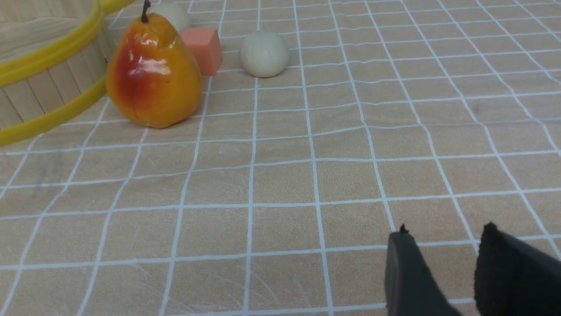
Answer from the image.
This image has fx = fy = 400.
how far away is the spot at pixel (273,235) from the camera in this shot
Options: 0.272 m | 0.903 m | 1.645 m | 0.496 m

0.272 m

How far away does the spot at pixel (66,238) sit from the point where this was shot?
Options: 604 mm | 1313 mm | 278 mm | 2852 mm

278 mm

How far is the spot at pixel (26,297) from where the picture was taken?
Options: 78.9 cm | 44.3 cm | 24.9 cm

24.9 cm

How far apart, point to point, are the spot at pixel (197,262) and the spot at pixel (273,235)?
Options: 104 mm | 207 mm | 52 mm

52 mm

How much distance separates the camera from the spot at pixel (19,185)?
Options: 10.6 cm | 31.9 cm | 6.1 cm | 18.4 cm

31.9 cm

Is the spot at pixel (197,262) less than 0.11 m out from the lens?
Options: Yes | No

No

